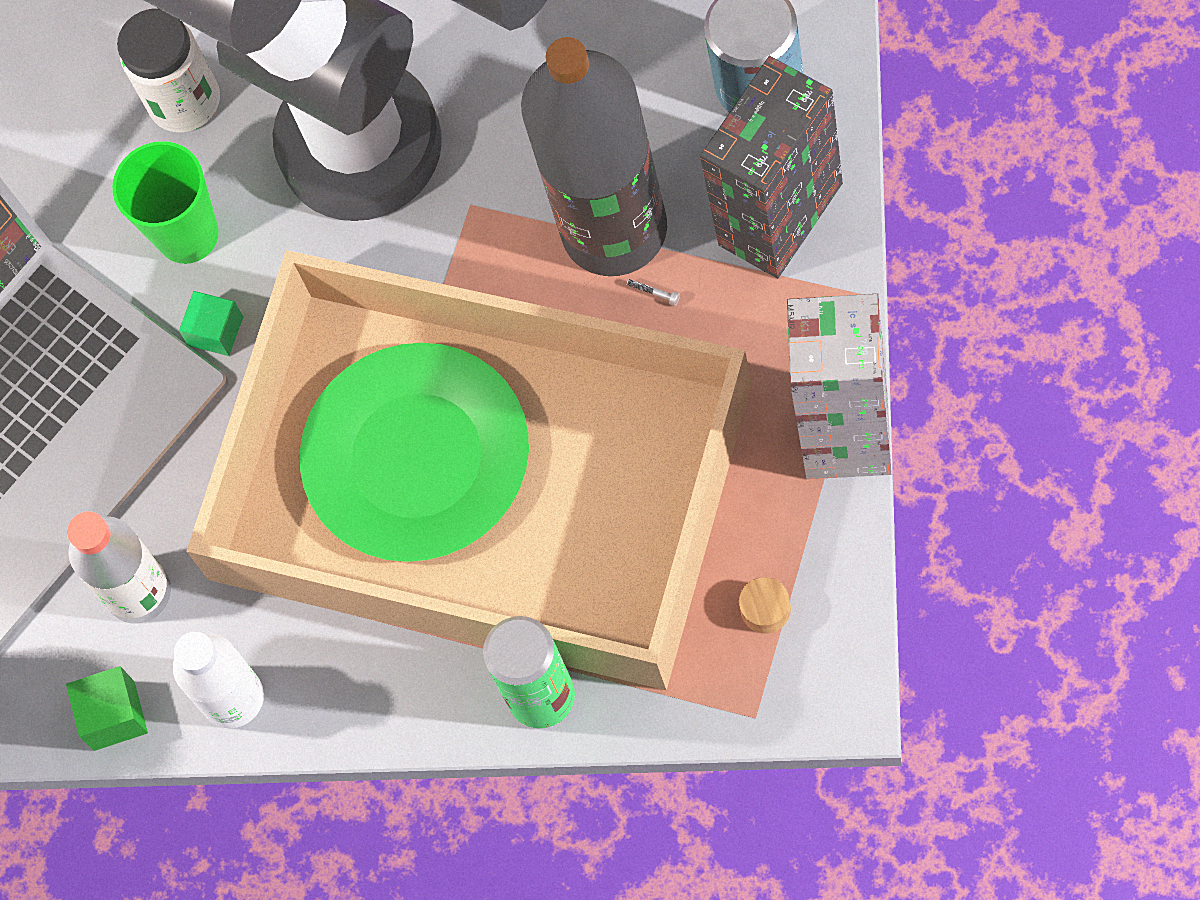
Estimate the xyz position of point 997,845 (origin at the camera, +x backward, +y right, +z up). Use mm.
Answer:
(-3380, 413, -411)

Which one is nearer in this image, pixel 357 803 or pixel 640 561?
pixel 640 561

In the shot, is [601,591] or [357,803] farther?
[357,803]

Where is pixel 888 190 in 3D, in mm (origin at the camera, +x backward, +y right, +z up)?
(-3643, 323, 290)

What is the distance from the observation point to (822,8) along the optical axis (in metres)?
2.701

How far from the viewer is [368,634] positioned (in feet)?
8.408

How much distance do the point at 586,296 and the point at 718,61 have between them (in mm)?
218

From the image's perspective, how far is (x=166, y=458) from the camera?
2633 millimetres

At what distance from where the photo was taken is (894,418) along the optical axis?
11.652 ft

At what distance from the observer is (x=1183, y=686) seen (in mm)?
3414

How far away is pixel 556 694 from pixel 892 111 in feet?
4.564

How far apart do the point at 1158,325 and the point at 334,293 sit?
1231 mm

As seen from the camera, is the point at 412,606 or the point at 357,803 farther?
the point at 357,803

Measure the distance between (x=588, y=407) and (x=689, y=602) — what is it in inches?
7.29

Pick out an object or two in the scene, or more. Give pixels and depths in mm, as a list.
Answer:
- cylinder [764, 605]: 2509 mm

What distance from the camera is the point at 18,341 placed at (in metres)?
2.669

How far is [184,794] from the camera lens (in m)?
3.501

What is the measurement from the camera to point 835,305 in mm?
2380
